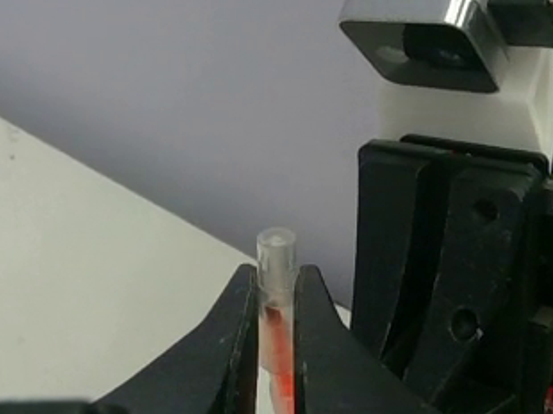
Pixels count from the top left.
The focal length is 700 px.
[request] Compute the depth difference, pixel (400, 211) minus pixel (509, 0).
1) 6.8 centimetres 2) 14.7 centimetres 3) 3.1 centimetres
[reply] 3
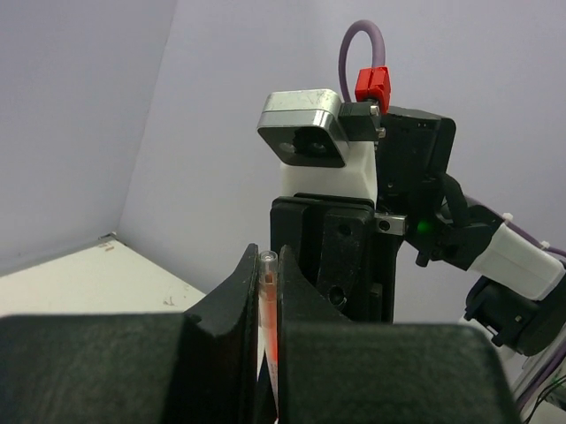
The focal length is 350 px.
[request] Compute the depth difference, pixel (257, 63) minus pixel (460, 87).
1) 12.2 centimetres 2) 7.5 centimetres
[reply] 1
